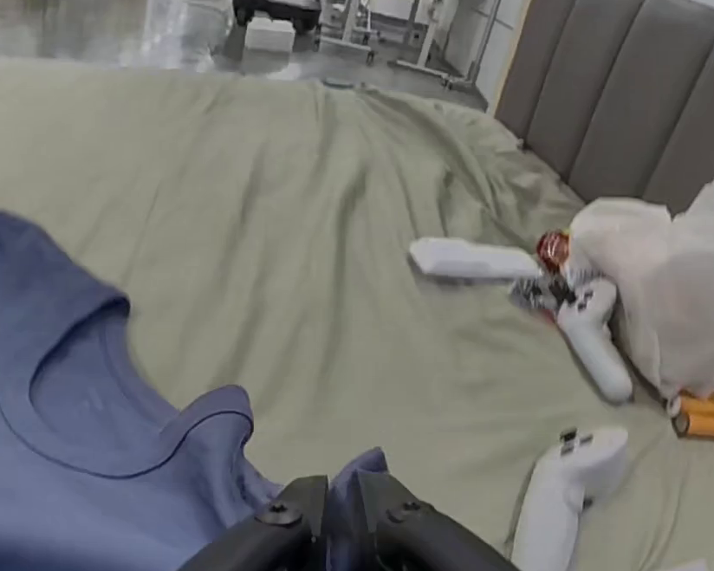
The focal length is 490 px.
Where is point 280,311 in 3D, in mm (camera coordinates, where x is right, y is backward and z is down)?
(-59, -374, 20)

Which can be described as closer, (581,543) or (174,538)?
(174,538)

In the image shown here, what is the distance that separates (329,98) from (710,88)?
1.957ft

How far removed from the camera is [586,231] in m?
0.47

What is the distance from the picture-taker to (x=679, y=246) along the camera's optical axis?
0.35 meters

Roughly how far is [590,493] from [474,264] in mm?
246

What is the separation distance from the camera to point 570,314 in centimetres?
43.9

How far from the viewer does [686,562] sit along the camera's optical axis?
0.26 metres

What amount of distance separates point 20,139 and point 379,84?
2.66 metres

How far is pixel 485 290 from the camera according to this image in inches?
18.08

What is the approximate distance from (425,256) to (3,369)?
359mm

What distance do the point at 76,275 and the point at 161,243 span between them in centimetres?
8.7

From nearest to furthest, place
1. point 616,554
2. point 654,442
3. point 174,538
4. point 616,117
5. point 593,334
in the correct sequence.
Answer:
point 174,538, point 616,554, point 654,442, point 593,334, point 616,117

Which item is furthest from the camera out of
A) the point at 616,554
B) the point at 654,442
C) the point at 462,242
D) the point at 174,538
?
the point at 462,242

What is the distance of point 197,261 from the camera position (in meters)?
0.40

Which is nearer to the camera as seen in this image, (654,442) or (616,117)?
(654,442)

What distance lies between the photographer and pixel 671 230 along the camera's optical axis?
1.250ft

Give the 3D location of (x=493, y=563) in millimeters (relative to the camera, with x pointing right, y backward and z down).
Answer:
(21, -67, 43)

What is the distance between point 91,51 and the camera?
2.51 m

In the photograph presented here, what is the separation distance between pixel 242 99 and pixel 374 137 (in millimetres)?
224

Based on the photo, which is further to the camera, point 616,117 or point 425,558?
point 616,117

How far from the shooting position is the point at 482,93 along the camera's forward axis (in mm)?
3004

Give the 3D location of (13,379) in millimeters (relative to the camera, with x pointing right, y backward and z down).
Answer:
(-216, -259, 61)
